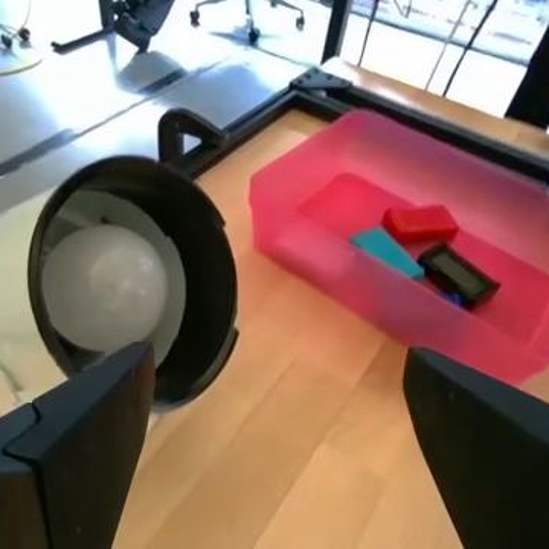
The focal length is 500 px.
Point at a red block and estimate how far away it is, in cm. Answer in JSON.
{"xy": [418, 223], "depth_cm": 45.8}
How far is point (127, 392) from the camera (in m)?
0.087
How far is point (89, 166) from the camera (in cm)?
19.2
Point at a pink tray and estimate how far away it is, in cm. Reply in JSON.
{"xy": [371, 166], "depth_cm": 51.7}
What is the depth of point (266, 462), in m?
0.314
